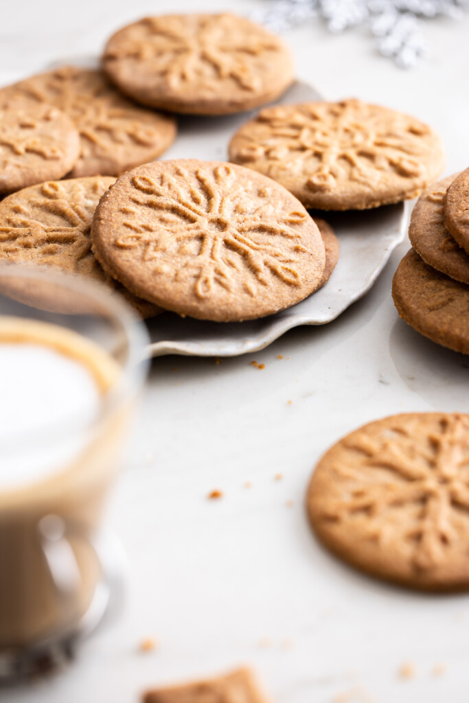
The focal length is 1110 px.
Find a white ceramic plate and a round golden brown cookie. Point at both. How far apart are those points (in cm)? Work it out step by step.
White ceramic plate: at (317, 309), depth ≈ 33.5 cm
Round golden brown cookie: at (207, 239), depth ≈ 32.9 cm
Offset in the image plane ≈ 3.9 cm
Depth offset = 33.5 − 32.9 = 0.6 cm
Distance = √(offset in the image plane² + depth offset²) = √(3.9² + 0.6²) = 3.9 cm
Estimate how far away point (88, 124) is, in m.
0.405
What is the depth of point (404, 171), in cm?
36.8
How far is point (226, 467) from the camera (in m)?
0.294
